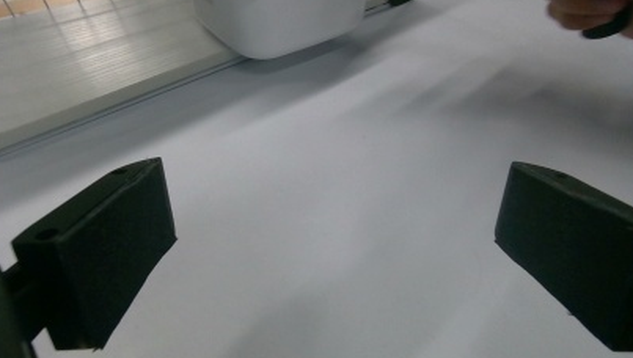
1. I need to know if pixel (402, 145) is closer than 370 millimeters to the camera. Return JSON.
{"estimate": true}
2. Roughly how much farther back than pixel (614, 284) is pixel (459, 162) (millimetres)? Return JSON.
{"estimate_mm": 146}
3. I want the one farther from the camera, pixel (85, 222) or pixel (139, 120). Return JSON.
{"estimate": "pixel (139, 120)"}
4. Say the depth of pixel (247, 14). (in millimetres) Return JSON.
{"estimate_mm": 223}
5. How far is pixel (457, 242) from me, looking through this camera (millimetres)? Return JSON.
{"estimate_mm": 173}
